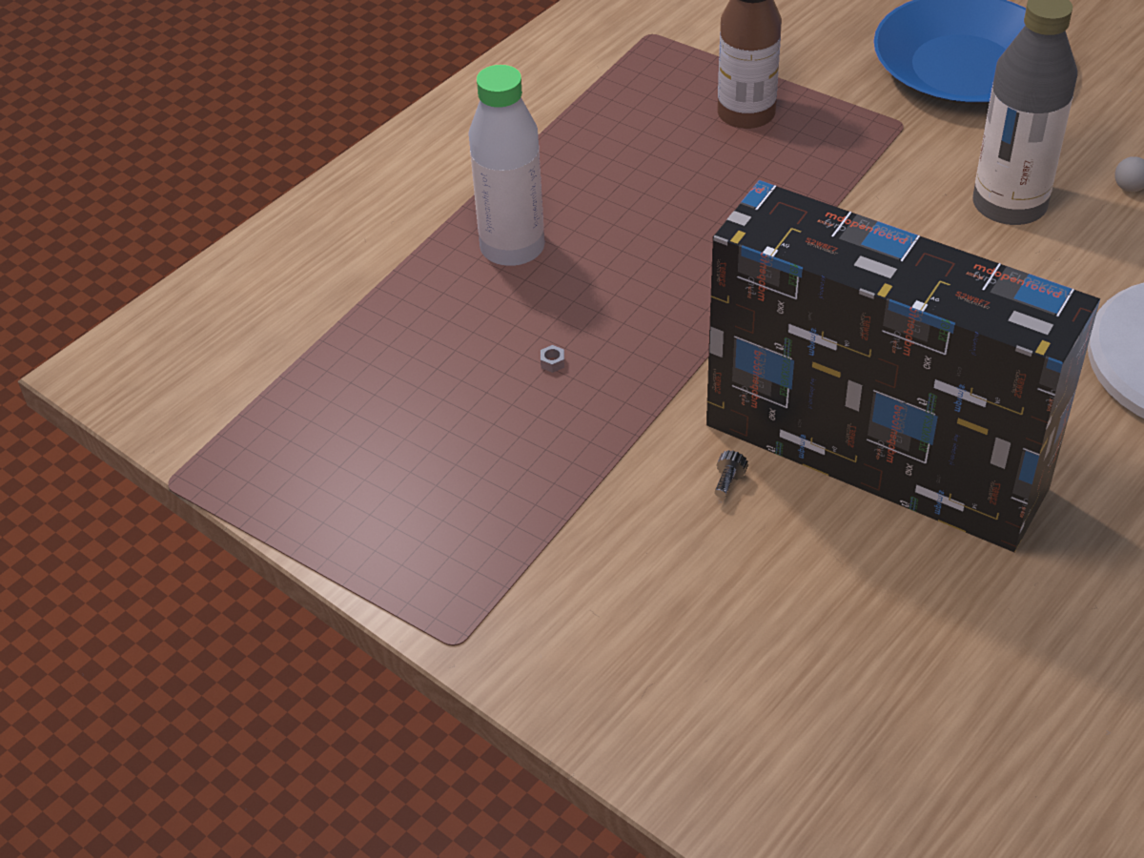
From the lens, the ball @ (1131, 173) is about 1243 mm away.
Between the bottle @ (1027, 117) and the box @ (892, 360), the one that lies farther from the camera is the bottle.
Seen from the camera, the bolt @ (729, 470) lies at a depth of 1074 mm.
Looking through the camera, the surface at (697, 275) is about 1214 mm away.
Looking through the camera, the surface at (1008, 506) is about 1013 mm away.
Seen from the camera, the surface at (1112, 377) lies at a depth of 1114 mm.
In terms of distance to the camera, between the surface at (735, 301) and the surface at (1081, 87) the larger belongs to the surface at (1081, 87).
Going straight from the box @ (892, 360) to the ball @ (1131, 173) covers 373 mm.
